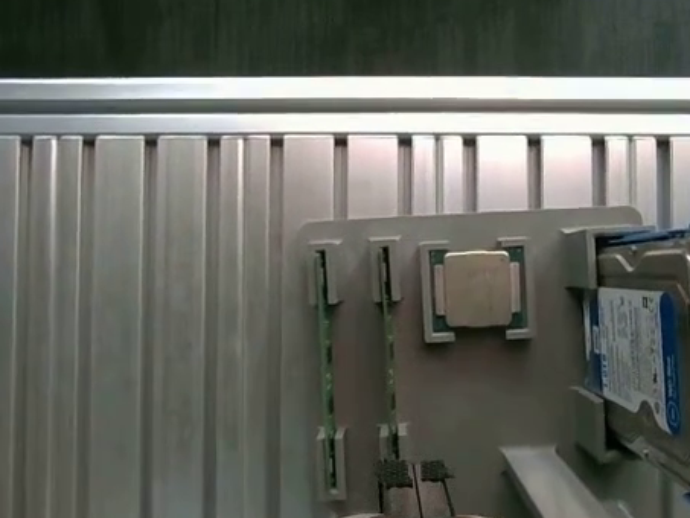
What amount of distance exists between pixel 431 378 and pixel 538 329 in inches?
2.77

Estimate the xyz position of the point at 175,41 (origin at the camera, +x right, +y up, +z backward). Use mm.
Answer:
(-344, 444, -1240)

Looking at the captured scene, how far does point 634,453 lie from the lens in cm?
30.9

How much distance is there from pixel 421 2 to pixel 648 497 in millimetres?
1099

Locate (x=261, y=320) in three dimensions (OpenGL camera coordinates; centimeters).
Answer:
(-5.1, -3.8, -37.2)

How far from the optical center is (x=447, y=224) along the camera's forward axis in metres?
0.36

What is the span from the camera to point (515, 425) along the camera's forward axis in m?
0.35

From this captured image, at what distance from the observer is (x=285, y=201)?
0.37 metres

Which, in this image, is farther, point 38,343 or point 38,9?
point 38,9

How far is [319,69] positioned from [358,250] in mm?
939

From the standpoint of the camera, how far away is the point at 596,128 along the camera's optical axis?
36.1cm

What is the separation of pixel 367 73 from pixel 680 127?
0.92 meters

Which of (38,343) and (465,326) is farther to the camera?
(38,343)

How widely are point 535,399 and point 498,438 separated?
0.03m

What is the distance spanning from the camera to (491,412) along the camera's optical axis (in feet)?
1.17

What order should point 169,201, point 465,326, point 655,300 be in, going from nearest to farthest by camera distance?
point 655,300
point 465,326
point 169,201

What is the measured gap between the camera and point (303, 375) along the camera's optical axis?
366 millimetres

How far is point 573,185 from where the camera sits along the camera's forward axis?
0.36 meters

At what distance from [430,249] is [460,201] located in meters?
0.04

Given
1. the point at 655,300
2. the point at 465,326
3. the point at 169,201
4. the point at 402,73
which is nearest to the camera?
the point at 655,300

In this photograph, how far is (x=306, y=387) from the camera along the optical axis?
366mm

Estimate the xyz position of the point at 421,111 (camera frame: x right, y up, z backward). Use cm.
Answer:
(4.8, 9.2, -37.2)

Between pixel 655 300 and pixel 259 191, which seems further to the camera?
pixel 259 191
